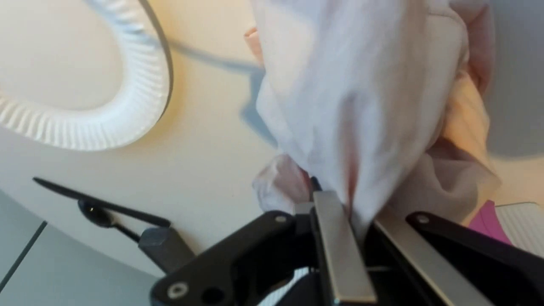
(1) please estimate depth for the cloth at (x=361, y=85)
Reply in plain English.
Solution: It's about 107 mm away.
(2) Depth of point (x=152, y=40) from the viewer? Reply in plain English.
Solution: Estimated at 249 mm.
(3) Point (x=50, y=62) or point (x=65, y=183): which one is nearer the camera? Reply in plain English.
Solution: Pretty sure it's point (x=50, y=62).
